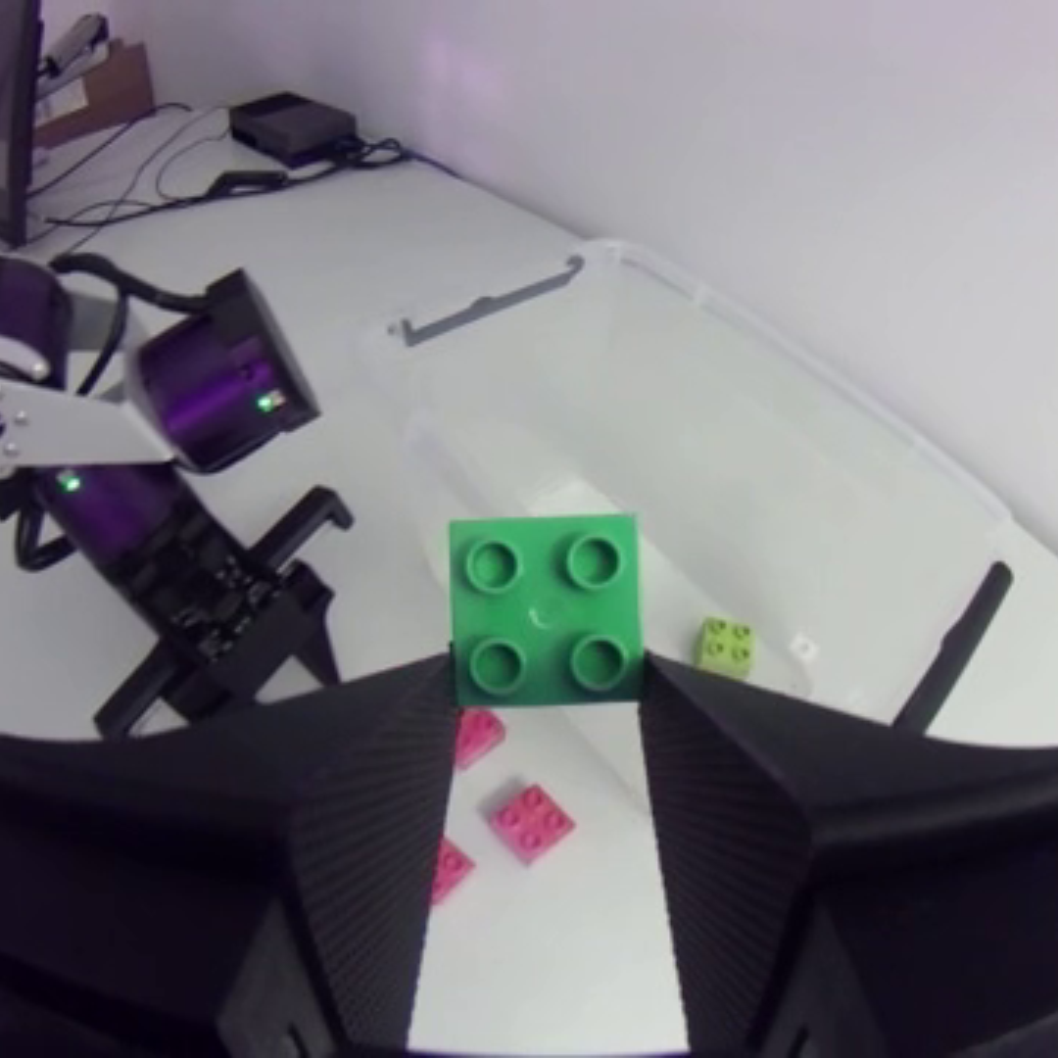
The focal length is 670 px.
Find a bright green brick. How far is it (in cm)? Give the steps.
Position in the image: (548, 612)
Edge pixels: (450, 613), (638, 608)
Span in the image = √((638 - 450)² + (613 - 608)²) = 188 px
Physical span ≈ 2.9 cm
Depth = focal length × physical span / span in the image = 670 × 2.9 / 188 = 10.3 cm
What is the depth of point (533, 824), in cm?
30.8
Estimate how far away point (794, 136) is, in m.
0.50
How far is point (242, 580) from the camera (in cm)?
23.1
